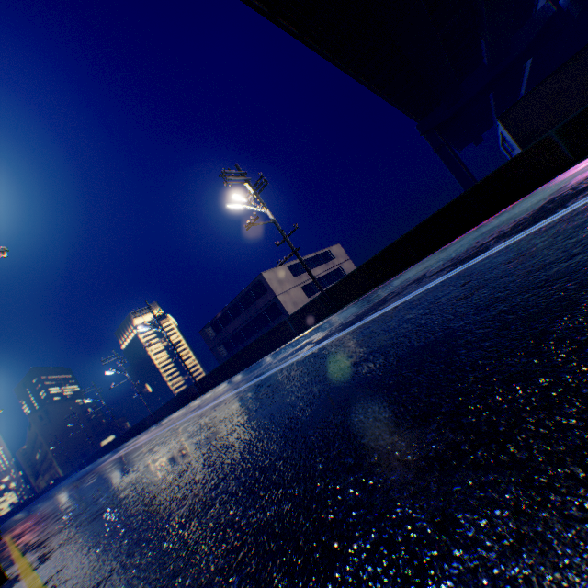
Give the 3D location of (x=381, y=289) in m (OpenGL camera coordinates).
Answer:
(3.39, 0.16, -11.35)

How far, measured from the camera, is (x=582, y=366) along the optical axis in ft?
4.17

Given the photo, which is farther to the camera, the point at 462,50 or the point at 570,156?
the point at 462,50

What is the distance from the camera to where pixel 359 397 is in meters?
2.53

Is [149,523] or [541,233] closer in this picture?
[149,523]

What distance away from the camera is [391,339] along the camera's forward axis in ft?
11.9

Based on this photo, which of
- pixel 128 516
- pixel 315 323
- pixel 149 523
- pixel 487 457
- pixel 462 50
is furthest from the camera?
pixel 462 50

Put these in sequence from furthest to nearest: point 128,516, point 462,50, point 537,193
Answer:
point 462,50, point 537,193, point 128,516

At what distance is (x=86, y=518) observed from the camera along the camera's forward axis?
209 inches

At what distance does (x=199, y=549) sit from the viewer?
6.03 feet

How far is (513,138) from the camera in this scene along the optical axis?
17750 millimetres

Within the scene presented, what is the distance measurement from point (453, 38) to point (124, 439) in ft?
199

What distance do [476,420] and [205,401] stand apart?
1559 centimetres

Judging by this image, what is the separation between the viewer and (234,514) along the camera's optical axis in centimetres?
198

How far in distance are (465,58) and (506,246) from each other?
39.1 meters

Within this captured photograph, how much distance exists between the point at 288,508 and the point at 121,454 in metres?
22.3

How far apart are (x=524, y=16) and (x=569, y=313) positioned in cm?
4710

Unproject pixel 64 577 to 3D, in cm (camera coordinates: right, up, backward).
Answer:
(-233, -288, -299)

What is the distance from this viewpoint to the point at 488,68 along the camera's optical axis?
3528 centimetres

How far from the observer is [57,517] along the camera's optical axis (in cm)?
834

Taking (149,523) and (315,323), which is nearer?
(149,523)

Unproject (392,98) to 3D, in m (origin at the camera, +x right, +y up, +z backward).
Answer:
(10.02, 19.81, -29.83)

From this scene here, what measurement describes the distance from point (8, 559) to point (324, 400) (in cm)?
903
